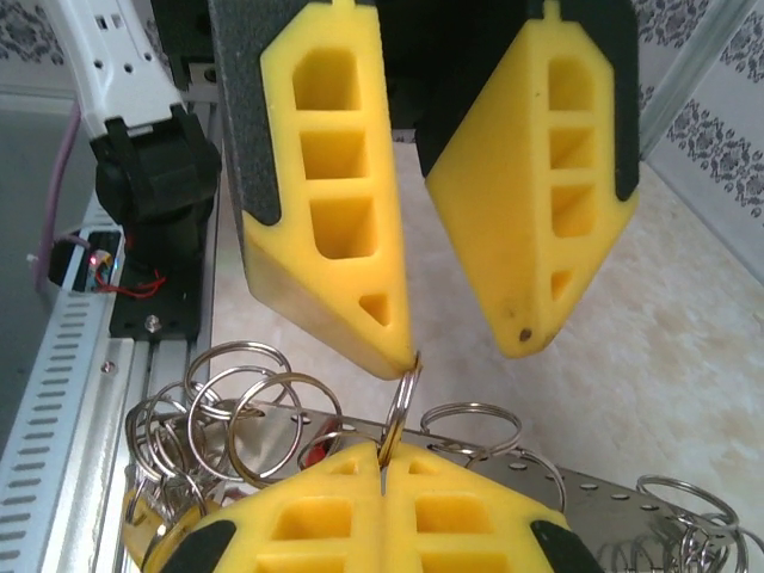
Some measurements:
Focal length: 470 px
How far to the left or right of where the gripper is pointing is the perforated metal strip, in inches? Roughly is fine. left by 9
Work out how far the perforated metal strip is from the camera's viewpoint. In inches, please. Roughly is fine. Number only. 13
